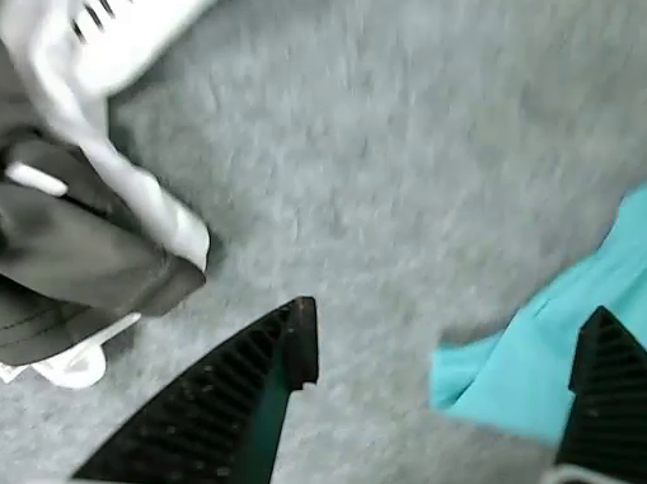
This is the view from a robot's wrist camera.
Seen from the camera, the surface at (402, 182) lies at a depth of 26 centimeters.
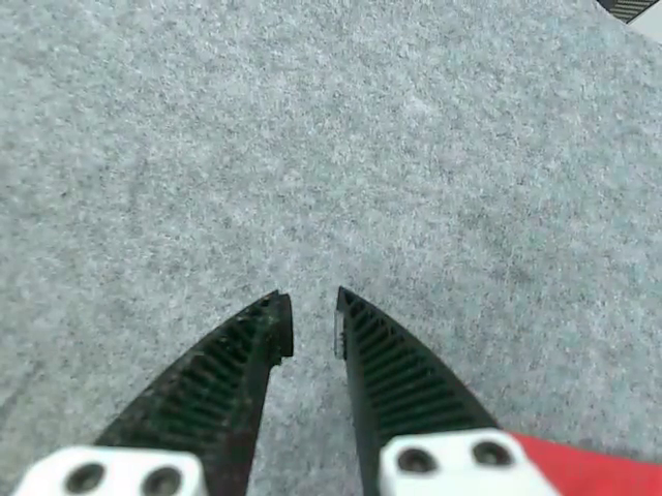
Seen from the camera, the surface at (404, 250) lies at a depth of 20 centimeters.
